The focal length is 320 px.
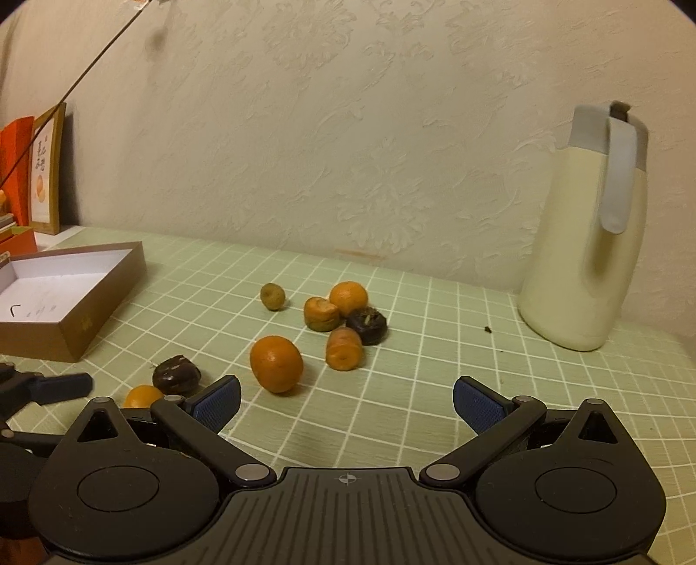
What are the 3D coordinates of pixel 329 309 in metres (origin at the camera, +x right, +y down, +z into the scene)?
(-0.018, 0.009, 0.309)

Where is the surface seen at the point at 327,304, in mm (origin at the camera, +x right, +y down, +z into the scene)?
(-20, 3, 318)

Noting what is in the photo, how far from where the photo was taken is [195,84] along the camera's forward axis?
0.415m

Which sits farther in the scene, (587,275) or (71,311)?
(587,275)

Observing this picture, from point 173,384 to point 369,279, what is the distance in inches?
10.87

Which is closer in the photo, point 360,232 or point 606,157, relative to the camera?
point 606,157

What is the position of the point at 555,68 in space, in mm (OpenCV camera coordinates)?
(272, -303, 277)

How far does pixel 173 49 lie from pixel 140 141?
195mm

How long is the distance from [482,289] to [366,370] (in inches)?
9.32

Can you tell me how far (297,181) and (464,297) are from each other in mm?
289

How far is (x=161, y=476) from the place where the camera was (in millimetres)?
49

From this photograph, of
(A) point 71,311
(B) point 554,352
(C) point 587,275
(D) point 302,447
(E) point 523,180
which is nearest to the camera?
(D) point 302,447

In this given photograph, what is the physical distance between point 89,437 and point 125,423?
0.044ft

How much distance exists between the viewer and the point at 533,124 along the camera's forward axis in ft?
1.072

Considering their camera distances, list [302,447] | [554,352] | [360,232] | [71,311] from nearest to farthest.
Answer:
[302,447], [71,311], [554,352], [360,232]

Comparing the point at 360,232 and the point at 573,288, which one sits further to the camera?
the point at 360,232

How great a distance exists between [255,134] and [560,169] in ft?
1.380

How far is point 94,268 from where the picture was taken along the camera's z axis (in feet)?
1.264

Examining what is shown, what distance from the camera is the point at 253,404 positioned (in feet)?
0.748

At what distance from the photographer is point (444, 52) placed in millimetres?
317

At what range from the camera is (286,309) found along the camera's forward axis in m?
0.347

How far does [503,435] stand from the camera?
6.9 centimetres

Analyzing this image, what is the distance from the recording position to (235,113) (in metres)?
0.428
